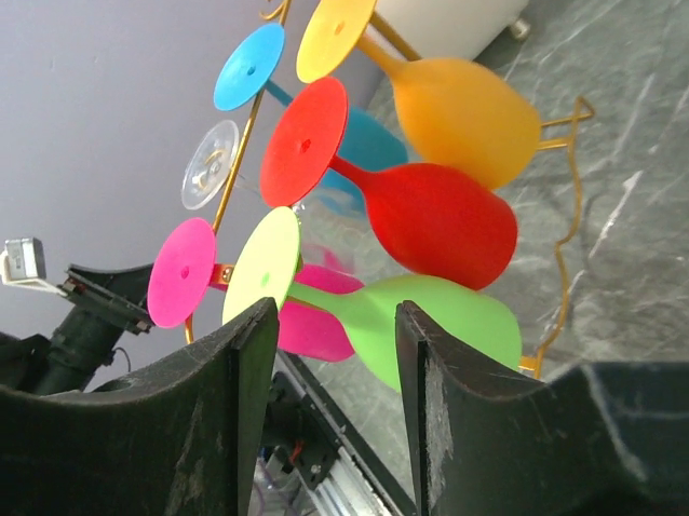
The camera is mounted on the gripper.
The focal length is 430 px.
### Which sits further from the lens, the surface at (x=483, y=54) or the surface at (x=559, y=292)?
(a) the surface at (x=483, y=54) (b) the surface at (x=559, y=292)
(a)

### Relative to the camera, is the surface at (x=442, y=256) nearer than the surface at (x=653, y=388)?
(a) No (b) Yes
(a)

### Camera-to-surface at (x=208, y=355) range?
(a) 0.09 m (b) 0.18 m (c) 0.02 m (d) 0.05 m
(a)

